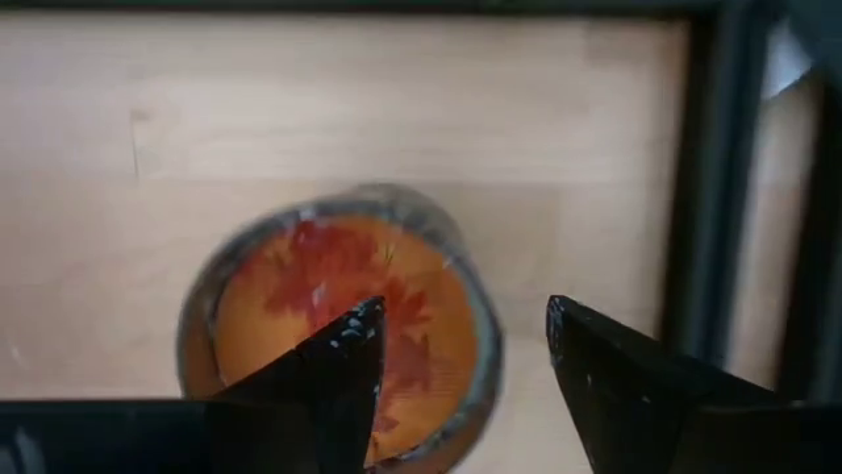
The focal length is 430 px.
| finger alignment to the black frame rail | right by 4.0 inches, then up by 3.0 inches |
| the black frame rail axial distance ahead of gripper | 3.1 inches |
